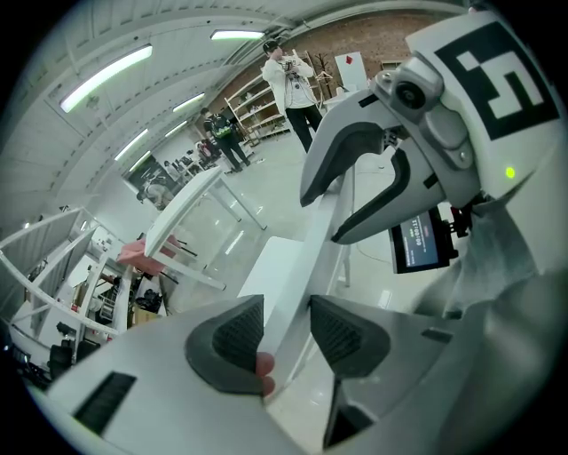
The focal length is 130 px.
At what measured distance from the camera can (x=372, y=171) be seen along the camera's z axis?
1.33m

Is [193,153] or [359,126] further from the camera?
[193,153]

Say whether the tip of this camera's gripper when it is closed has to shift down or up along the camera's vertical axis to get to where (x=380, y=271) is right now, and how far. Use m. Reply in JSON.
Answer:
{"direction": "down", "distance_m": 0.242}

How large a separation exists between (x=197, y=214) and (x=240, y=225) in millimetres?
1651

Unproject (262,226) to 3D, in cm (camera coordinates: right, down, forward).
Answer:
(-24.4, -1.6, 142.3)

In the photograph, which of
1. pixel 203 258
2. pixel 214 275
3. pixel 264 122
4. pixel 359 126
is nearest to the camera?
pixel 359 126

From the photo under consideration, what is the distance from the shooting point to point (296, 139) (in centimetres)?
293.2

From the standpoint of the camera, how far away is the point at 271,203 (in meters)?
1.71

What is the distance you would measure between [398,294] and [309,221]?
929mm

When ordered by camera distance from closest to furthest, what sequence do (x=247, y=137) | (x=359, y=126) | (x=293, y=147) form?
1. (x=359, y=126)
2. (x=293, y=147)
3. (x=247, y=137)

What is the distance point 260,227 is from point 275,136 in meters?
3.98

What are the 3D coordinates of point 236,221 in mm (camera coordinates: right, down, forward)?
(-676, -83, 1803)

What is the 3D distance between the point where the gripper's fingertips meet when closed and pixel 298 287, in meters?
0.005

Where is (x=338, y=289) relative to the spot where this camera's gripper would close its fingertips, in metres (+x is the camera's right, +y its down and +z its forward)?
(0.354, 0.364, 0.712)

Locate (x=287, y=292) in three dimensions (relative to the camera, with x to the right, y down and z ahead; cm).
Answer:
(0.2, 5.6, 10.8)

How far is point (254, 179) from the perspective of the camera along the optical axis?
7.941 feet

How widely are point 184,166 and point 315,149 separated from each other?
5936 millimetres

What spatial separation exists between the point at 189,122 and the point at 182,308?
25.007 feet

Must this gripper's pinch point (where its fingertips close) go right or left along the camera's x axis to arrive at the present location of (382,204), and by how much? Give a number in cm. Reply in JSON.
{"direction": "right", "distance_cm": 6.4}

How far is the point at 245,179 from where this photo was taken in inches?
103.08

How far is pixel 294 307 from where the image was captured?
0.330 ft

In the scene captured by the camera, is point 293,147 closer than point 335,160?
No

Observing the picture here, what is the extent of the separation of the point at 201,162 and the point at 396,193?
637.0 cm

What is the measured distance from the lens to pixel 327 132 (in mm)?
90

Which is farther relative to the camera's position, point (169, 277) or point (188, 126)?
point (188, 126)

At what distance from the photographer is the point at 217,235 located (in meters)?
1.80

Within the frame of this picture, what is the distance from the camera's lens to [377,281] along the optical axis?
73.8cm
